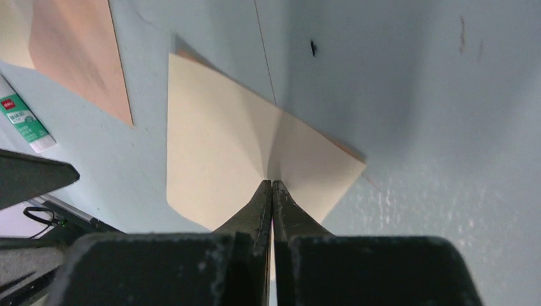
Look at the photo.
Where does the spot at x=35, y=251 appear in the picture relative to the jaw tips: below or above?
In the picture, the spot at x=35, y=251 is below the jaw tips.
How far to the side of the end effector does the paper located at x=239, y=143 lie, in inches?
Compared with the fingertips, the paper located at x=239, y=143 sits off to the side by 0.7 in left.
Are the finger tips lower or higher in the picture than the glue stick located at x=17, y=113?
In the picture, the finger tips appear lower than the glue stick located at x=17, y=113.
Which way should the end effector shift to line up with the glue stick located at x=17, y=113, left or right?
Measured against the claw, the glue stick located at x=17, y=113 lies left.
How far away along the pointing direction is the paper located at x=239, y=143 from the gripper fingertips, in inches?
The forward offset of the paper located at x=239, y=143 from the gripper's fingertips along the approach axis is 0.7 in.
